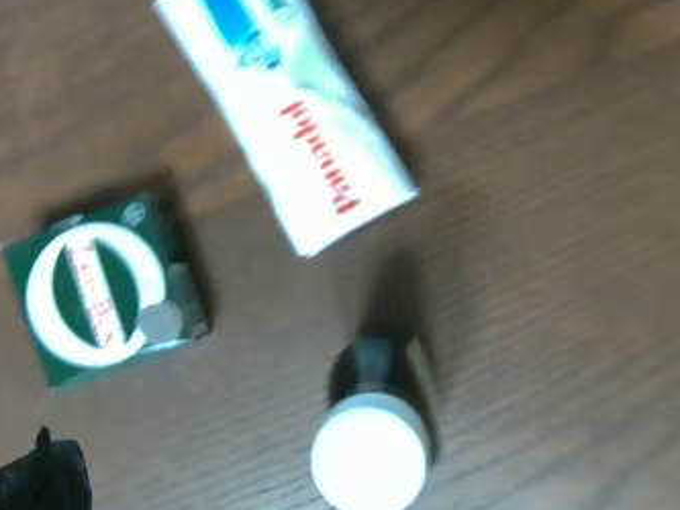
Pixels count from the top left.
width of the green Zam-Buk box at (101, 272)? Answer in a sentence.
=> To fit around the green Zam-Buk box at (101, 272), the fingers should spread 6.6 cm.
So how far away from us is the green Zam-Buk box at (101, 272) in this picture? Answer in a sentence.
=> In camera coordinates, the green Zam-Buk box at (101, 272) has a depth of 26.1 cm.
